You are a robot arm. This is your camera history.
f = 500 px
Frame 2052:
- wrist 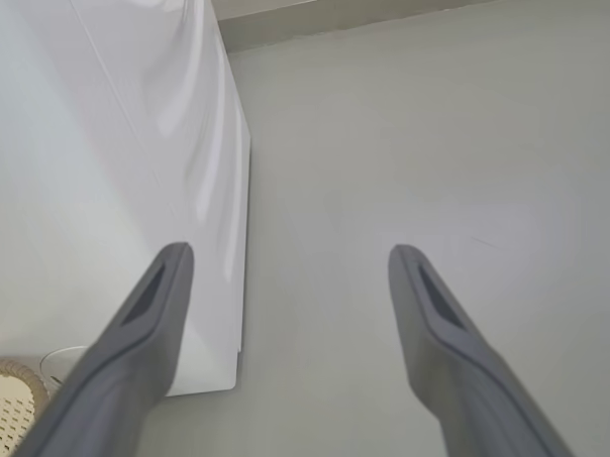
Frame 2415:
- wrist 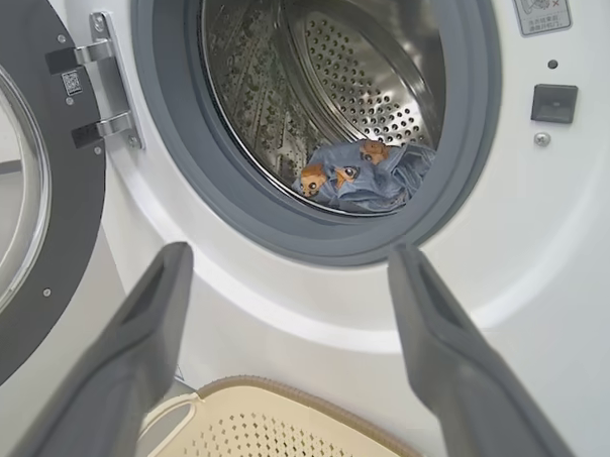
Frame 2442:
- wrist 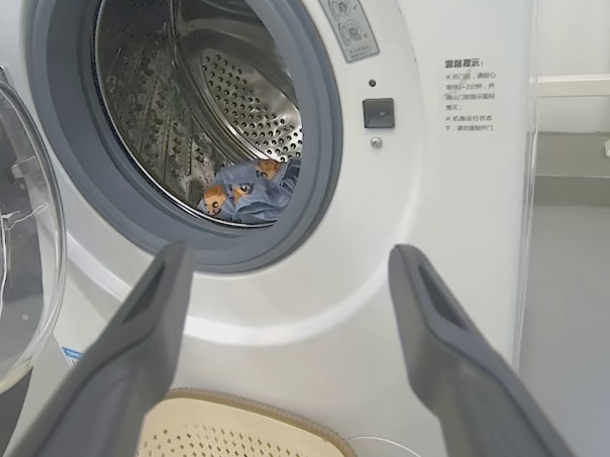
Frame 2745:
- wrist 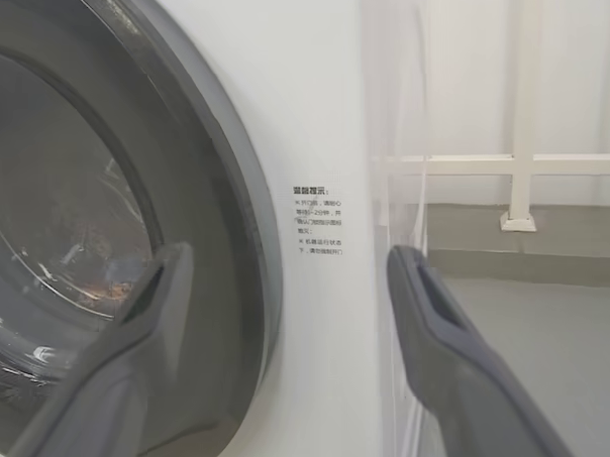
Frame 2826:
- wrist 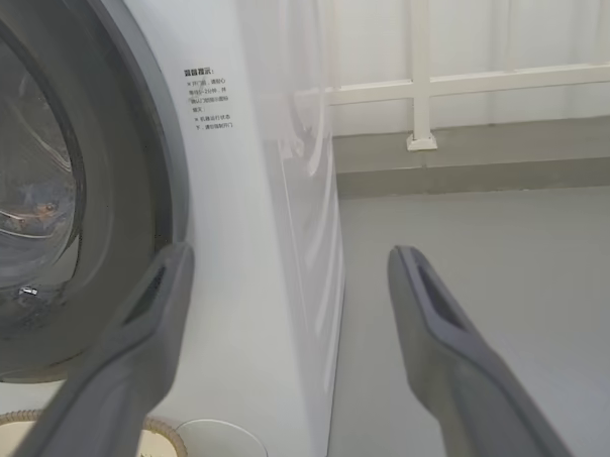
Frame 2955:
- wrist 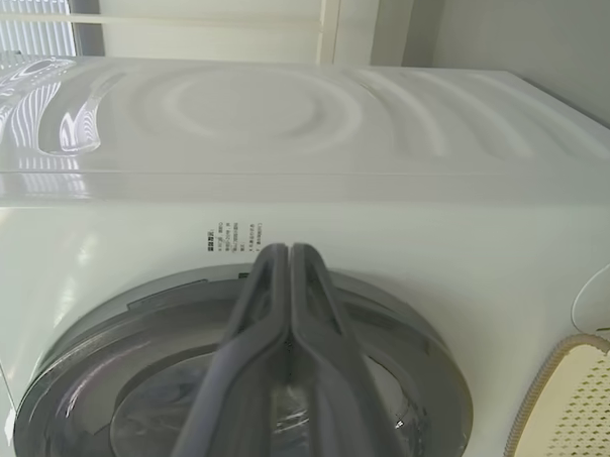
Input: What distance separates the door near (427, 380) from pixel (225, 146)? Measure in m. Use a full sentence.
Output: The direct distance between the door near (427, 380) and pixel (225, 146) works out to 0.285 metres.
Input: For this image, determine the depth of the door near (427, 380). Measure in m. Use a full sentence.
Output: From where the picture was taken, the door near (427, 380) is about 0.483 metres away.
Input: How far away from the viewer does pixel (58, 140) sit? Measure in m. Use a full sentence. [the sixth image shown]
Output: Looking through the camera, pixel (58, 140) is about 0.430 metres away.
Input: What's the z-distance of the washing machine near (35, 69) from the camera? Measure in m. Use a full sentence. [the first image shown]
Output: Along the camera's viewing axis, the washing machine near (35, 69) is 0.216 metres out.
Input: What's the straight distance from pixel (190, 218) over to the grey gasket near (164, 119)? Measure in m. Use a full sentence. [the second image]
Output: The actual distance between pixel (190, 218) and the grey gasket near (164, 119) is close to 0.111 metres.
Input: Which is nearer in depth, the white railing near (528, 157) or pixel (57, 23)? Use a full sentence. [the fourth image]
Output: Of the white railing near (528, 157) and pixel (57, 23), nearest the camera position is pixel (57, 23).
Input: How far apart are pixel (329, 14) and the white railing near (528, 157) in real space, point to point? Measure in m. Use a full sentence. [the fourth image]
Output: The segment joining pixel (329, 14) and the white railing near (528, 157) has a length of 0.847 metres.
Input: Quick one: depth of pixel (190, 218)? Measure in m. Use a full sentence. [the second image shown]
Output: Pixel (190, 218) is at a depth of 0.522 metres.
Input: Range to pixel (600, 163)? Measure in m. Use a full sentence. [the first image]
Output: Pixel (600, 163) appears at a camera distance of 0.606 metres.
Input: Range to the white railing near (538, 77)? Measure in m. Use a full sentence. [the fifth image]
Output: The estimated depth of the white railing near (538, 77) from the camera is 1.036 metres.
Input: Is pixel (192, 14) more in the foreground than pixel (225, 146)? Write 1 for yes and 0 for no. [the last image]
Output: 0
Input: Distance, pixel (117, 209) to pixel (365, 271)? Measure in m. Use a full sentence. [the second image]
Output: Pixel (117, 209) and pixel (365, 271) are 0.307 metres apart.
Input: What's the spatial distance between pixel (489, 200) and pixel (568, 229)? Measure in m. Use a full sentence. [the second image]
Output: Taking depth into account, pixel (489, 200) and pixel (568, 229) are 0.049 metres apart.
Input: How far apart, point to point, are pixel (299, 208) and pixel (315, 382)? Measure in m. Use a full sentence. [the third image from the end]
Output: In the real scene, pixel (299, 208) and pixel (315, 382) are separated by 0.135 metres, point to point.
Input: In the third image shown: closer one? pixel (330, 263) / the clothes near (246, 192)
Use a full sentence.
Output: Of pixel (330, 263) and the clothes near (246, 192), nearest the camera position is pixel (330, 263).
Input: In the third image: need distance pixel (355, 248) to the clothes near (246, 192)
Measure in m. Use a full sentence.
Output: The vector from pixel (355, 248) to the clothes near (246, 192) has a length of 0.153 metres.
